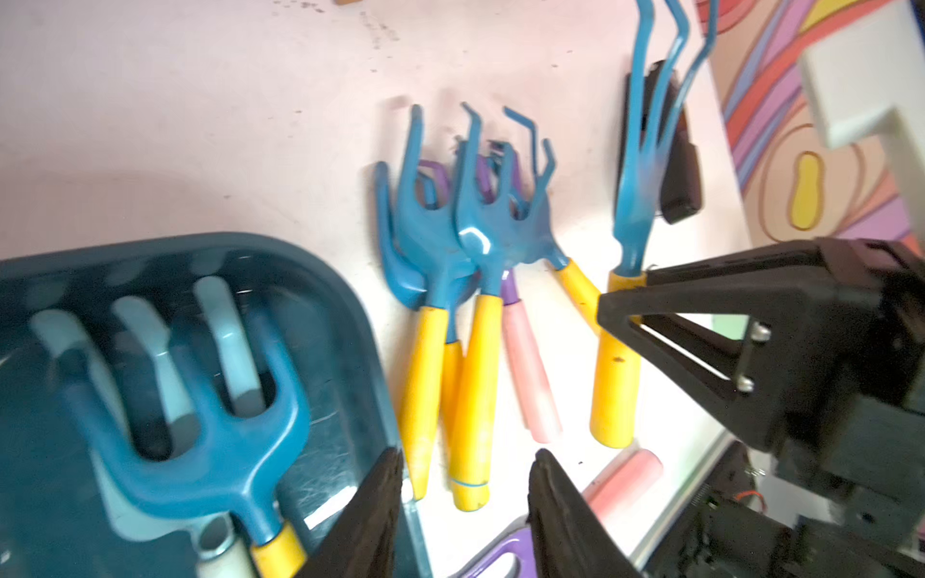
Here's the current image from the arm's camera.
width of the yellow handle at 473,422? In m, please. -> 0.023
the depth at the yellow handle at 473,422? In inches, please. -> 7.4
